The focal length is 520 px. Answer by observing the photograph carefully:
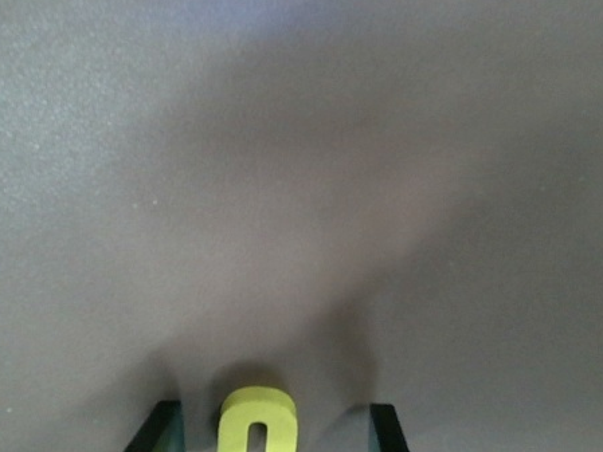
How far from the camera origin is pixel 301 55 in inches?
5.27

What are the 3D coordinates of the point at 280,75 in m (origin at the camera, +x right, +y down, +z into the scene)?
(-0.005, -0.039, 0.135)

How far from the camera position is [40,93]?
0.437ft

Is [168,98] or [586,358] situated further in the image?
[586,358]

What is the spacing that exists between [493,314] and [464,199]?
0.037 meters

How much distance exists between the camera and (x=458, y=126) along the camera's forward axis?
139 mm

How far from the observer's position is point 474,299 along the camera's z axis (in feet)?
0.495

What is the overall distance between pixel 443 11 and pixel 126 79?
0.271 feet

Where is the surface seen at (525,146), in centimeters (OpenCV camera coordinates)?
(6.2, -2.2, 14.1)

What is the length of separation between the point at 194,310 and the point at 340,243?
1.80 inches

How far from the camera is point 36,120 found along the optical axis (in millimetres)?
135

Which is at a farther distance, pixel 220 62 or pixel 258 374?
pixel 258 374

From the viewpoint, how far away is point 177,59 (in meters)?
0.133

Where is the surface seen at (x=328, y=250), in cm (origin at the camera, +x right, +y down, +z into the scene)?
(0.8, 0.7, 14.6)

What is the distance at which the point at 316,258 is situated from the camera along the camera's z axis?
14.6 centimetres

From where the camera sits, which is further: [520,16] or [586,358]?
[586,358]

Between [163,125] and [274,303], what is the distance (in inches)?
2.26

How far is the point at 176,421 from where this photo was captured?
149mm

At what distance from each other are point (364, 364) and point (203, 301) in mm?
51

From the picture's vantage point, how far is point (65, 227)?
5.55 inches

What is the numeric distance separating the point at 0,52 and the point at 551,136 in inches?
5.69
